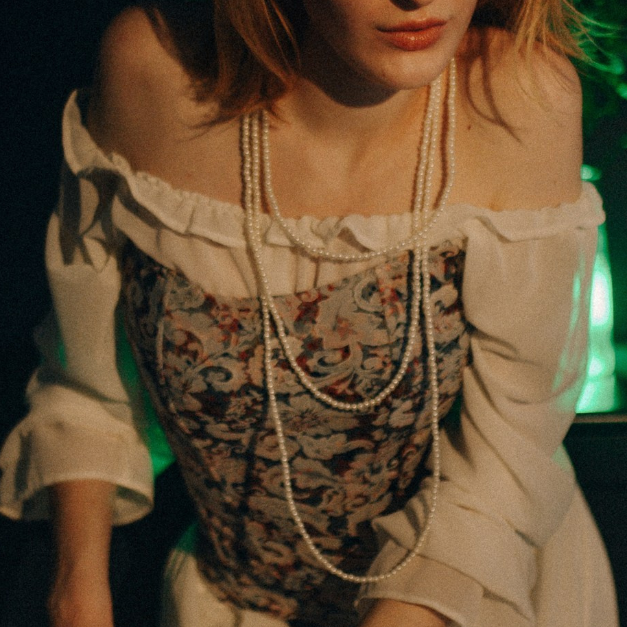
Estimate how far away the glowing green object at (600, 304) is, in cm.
156.0
